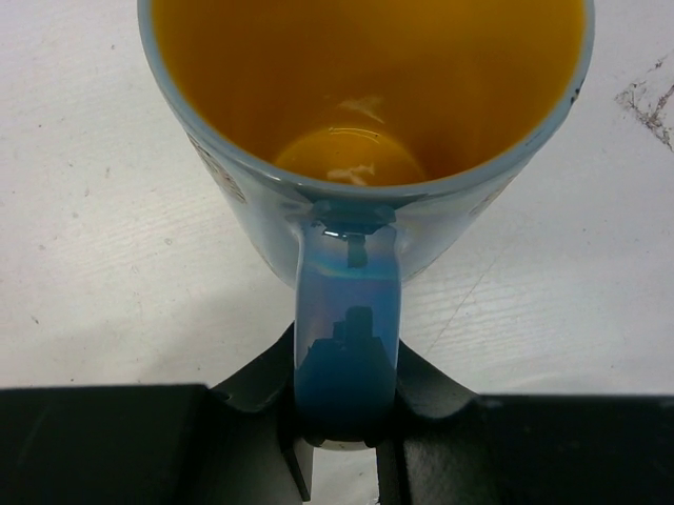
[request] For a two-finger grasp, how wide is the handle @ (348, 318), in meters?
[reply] 0.019 meters
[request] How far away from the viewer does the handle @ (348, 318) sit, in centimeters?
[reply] 7.3 centimeters
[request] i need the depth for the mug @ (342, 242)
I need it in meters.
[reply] 0.073 meters
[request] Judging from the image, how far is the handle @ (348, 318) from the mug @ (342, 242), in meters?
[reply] 0.013 meters
